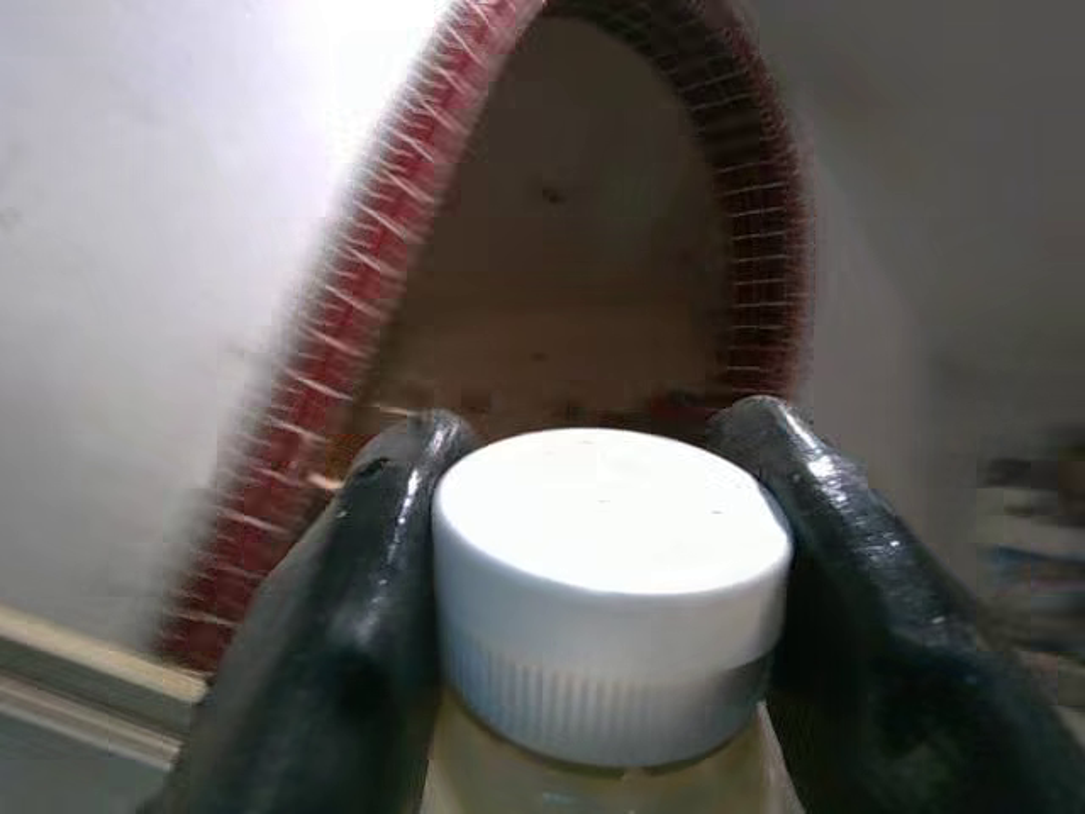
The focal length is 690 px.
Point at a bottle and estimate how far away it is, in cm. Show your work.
Position in the image: (612, 560)
Endpoints: (440, 619), (781, 626)
Size in pixels = sqrt((781 - 440)^2 + (626 - 619)^2) = 341 px
Real size: about 3.2 cm
Distance from the camera = focal length * real size / size in pixels = 690 * 3.2 / 341 = 6.5 cm
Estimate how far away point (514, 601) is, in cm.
6.1
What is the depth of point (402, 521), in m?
0.069
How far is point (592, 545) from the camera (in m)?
0.064
